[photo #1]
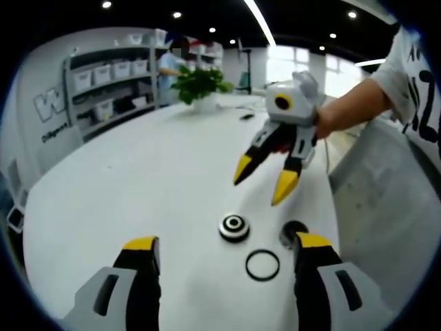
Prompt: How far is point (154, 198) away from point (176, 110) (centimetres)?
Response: Roughly 95cm.

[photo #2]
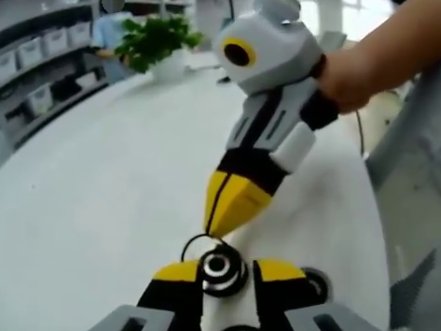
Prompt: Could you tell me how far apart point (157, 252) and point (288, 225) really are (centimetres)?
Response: I'd say 13cm.

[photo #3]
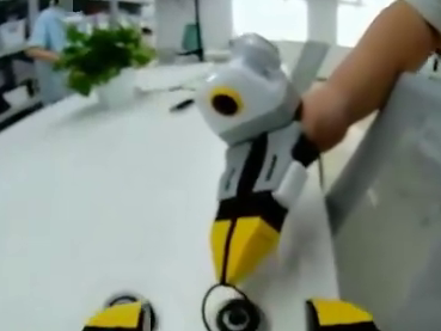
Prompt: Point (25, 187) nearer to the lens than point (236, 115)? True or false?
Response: false

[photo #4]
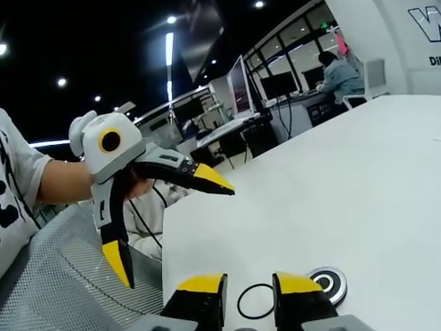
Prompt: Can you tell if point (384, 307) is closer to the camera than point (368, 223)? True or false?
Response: true

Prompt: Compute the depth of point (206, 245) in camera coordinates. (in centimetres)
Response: Roughly 29cm.

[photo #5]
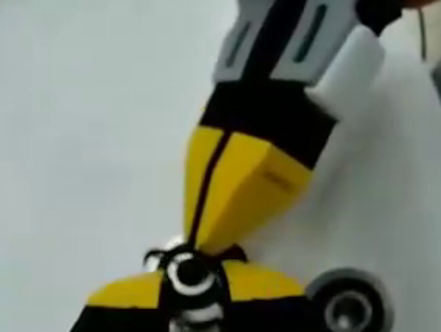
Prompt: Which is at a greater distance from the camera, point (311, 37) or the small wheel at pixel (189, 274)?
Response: The more distant is the small wheel at pixel (189, 274).

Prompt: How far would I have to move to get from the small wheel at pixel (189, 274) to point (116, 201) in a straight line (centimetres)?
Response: 7cm or so.

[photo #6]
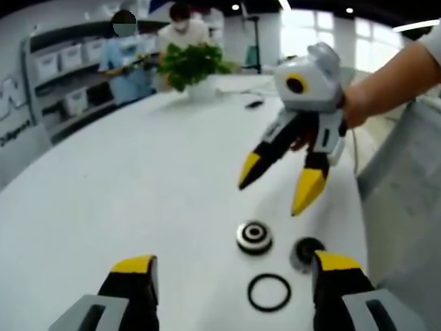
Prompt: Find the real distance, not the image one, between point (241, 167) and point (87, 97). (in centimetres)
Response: 231cm

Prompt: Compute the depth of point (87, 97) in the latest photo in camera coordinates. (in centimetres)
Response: It's about 173cm away.

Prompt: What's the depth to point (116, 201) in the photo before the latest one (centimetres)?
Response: It's 18cm away.

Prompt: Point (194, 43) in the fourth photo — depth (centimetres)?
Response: It's 73cm away.

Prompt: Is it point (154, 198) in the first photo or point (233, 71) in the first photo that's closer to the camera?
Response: Point (154, 198) in the first photo, by the look of it.

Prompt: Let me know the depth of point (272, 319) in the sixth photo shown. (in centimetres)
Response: That's 13cm.

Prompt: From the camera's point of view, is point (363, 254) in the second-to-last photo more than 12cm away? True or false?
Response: true

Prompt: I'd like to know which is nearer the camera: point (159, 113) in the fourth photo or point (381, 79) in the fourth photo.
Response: Pretty sure it's point (381, 79) in the fourth photo.

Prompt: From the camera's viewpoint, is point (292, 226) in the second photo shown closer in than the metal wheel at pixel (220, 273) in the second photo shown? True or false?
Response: false

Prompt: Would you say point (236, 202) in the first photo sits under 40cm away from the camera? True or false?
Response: true

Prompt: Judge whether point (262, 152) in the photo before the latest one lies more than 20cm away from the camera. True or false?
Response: false

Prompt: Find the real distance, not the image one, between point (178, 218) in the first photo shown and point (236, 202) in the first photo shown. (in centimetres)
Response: I get 10cm.

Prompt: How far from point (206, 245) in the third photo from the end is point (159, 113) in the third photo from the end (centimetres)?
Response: Close to 498cm.

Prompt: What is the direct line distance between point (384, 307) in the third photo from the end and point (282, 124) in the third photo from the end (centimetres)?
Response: They're about 219cm apart.

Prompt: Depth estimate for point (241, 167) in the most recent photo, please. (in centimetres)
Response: Around 36cm.

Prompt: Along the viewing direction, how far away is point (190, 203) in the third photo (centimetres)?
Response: The depth is 32cm.

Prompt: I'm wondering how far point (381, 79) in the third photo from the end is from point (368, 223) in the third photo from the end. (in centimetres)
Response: Roughly 198cm.

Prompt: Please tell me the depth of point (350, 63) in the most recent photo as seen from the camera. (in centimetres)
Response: I'd estimate 332cm.

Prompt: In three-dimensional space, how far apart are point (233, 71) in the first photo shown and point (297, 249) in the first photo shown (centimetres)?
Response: ~540cm

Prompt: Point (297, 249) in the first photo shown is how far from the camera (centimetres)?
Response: Its depth is about 8cm.

